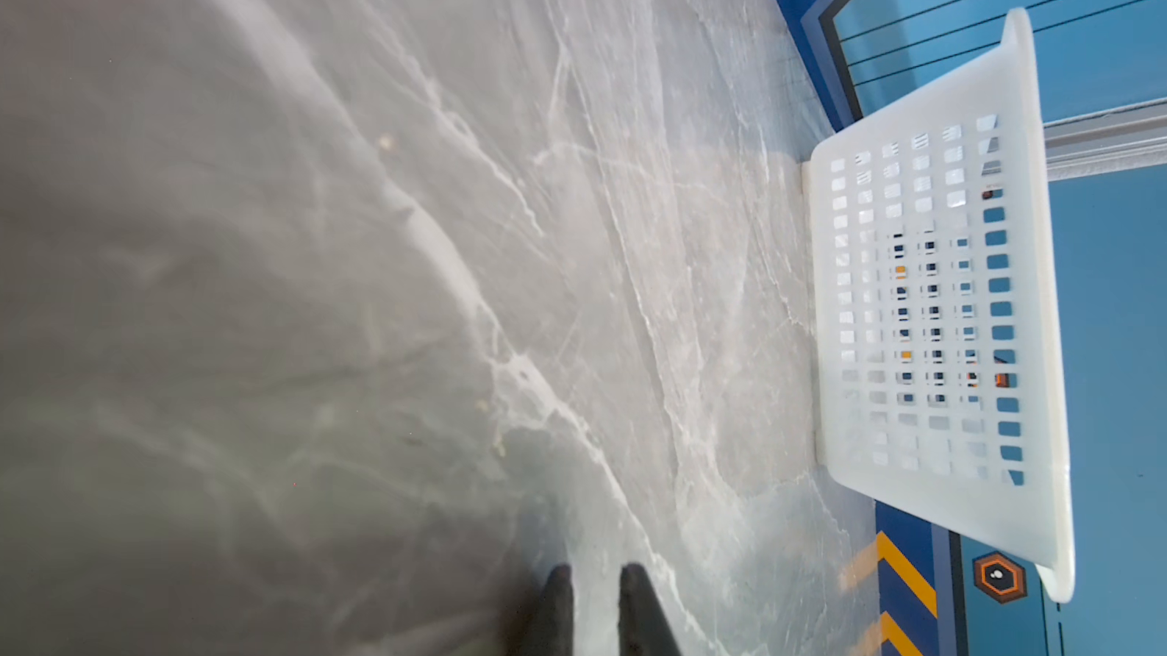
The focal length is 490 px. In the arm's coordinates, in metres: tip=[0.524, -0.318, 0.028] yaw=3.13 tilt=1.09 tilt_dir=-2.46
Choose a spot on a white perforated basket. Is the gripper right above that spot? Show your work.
White perforated basket: at (926, 183)
Going straight down, the gripper lands at: (556, 586)
Error right in the picture: about 0.213 m
Error up in the picture: about 0.133 m
Picture right, in the arm's axes = (cos(yaw), sin(yaw)) = (cos(3.13), sin(3.13)) = (-1.000, 0.012)
Picture up, in the arm's axes = (-sin(yaw), cos(yaw)) = (-0.012, -1.000)
Move = error right * picture right + error up * picture up = 0.213 * (-1.000, 0.012) + 0.133 * (-0.012, -1.000) = (-0.215, -0.130) m
New position = tip + move = (0.524, -0.318) + (-0.215, -0.130) = (0.309, -0.448) m
Distance to move = sqrt((-0.215)^2 + (-0.130)^2) = 0.251 m
Lined up (within 0.02 m)? 0.251 >= 0.02, so no
